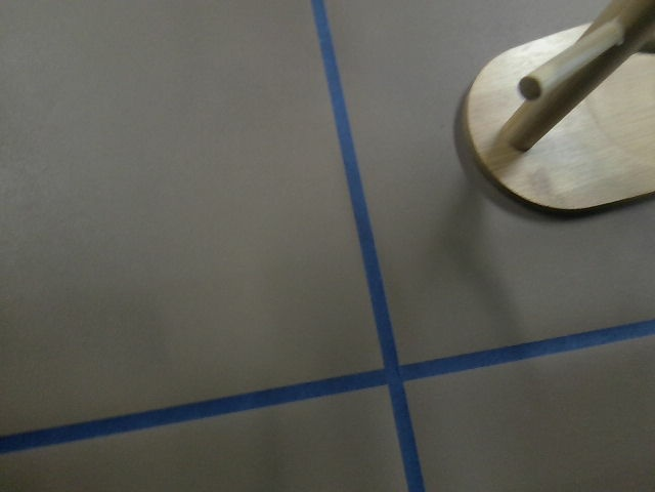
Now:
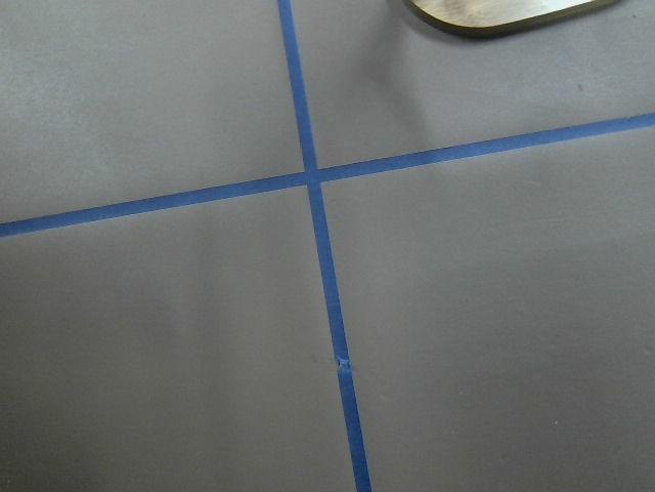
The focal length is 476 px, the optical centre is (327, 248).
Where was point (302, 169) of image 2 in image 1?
[381, 365]
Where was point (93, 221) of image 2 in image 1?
[130, 433]
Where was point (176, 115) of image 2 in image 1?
[233, 298]
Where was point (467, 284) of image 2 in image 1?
out of view
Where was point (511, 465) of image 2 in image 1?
out of view
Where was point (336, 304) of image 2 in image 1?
out of view
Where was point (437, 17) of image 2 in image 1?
[523, 197]
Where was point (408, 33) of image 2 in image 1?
[490, 207]
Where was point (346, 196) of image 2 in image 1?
[433, 398]
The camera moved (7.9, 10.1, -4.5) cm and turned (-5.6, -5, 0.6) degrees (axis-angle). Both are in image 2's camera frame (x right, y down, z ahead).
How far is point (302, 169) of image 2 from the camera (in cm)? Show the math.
Same point in image 1: (381, 365)
Lens distortion: small
Corrected for the turn = (381, 365) rotated by (5.6, 5, -0.6) degrees = (423, 317)
Parallax in y = 317 − 169 = 148 px
Pixels from centre = 317 − 248 = 69 px
Depth = (focal length × move down − pixels from centre × move ahead) ÷ parallax = (476 × 10.1 − 69 × (-4.5)) ÷ 148 = (4807.6 − (-310.5)) ÷ 148 = 5118.1 ÷ 148 = 34.6 cm
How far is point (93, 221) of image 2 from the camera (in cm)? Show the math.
Same point in image 1: (130, 433)
Lens distortion: small
Corrected for the turn = (130, 433) rotated by (5.6, 5, -0.6) degrees = (184, 378)
Parallax in y = 378 − 221 = 157 px
Pixels from centre = 378 − 248 = 130 px
Depth = (focal length × move down − pixels from centre × move ahead) ÷ parallax = (476 × 10.1 − 130 × (-4.5)) ÷ 157 = (4807.6 − (-585)) ÷ 157 = 5392.6 ÷ 157 = 34.3 cm
